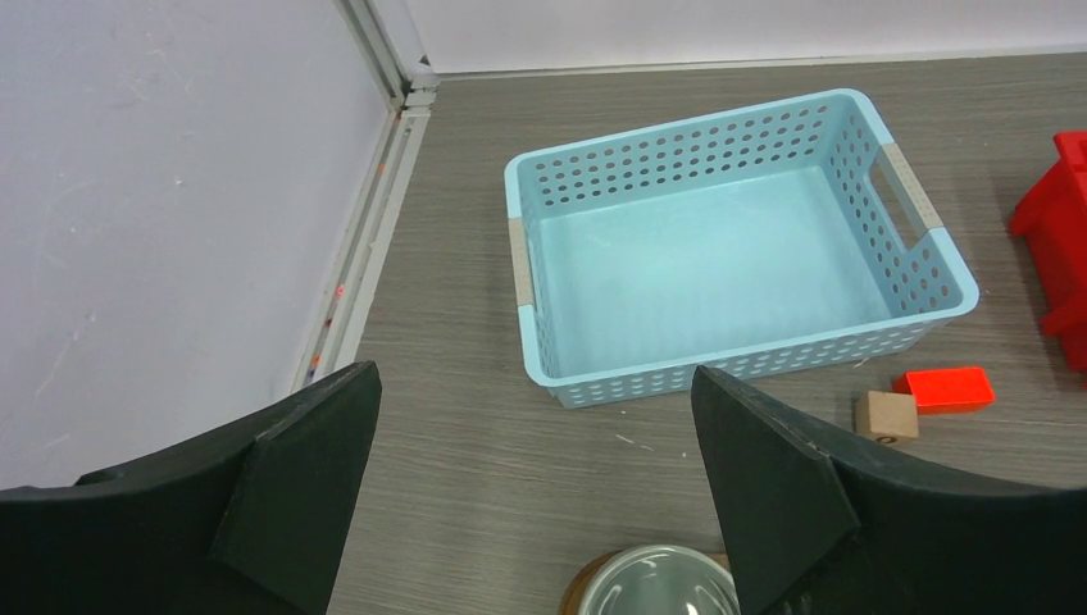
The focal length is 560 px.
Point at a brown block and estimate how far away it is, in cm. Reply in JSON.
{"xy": [885, 417], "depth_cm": 37.4}
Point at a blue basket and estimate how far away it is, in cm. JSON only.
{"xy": [712, 253], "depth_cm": 48.4}
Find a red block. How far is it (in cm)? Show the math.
Position in the image: (949, 391)
Opposite edges: (942, 369), (946, 412)
Apparent size = √((946 - 942)² + (412 - 369)²) = 43 px
Real size ≈ 3.0 cm
Depth = focal length · real size / apparent size = 560 · 3.0 / 43 = 39.1 cm
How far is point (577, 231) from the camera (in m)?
0.518
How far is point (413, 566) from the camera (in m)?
0.407
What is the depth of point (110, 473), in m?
0.078
